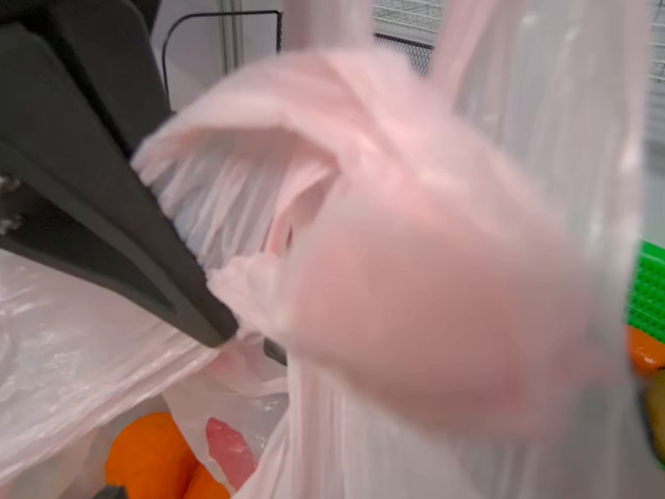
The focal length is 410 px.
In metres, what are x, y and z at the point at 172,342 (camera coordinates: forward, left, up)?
(0.118, 0.047, -0.026)

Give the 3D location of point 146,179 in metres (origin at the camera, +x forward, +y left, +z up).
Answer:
(0.094, 0.043, 0.015)

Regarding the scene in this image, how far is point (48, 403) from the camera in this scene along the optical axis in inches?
4.71

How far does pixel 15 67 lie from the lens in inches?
3.18

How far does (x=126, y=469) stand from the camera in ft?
0.86

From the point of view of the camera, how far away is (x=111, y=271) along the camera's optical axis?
107mm

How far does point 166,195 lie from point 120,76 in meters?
0.03

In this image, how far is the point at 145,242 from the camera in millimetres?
94

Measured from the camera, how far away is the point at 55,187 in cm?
8.6

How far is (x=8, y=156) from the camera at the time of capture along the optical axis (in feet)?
0.27

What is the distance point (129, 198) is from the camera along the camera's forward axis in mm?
92

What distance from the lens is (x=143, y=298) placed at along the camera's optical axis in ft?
0.35

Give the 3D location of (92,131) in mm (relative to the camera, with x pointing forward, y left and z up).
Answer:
(88, 52, 24)

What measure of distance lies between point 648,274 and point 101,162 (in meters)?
0.52
